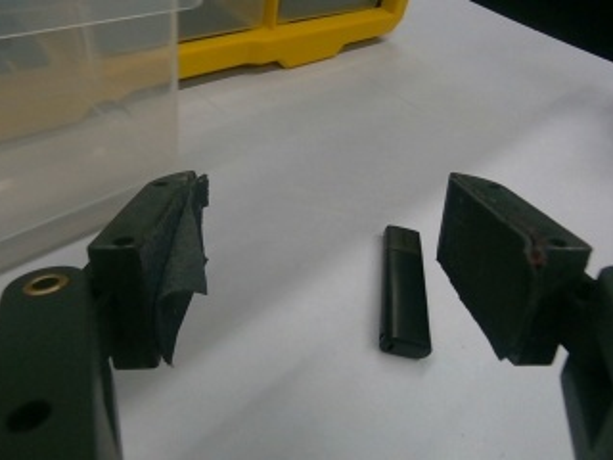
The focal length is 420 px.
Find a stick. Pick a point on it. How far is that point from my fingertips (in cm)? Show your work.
Where the fingertips would meet: at (319, 212), depth ≈ 10.8 cm
Stick: at (403, 288), depth ≈ 16.4 cm
Ahead = object depth − fingertip depth = 16.4 − 10.8 = 5.6 cm
Right of the fingertips ≈ 3.6 cm
Down from the fingertips ≈ 2.7 cm
Distance = √(ahead² + right² + down²) = √(5.6² + 3.6² + 2.7²) = 7.2 cm
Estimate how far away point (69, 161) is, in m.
0.129
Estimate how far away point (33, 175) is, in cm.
12.3
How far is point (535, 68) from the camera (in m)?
0.379
